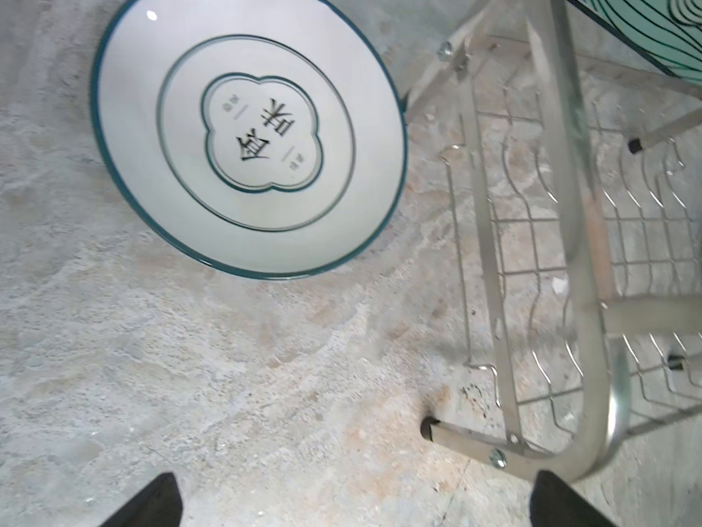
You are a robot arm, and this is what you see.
Counting only the direction the gripper points, the dish rack at 584,264 is ahead of the jaw tips by 69 millimetres.
In the photo, the dish rack at 584,264 is found to the right of the gripper.
For the fingers to point right at the dish rack at 584,264, the wrist-cam view says move up.
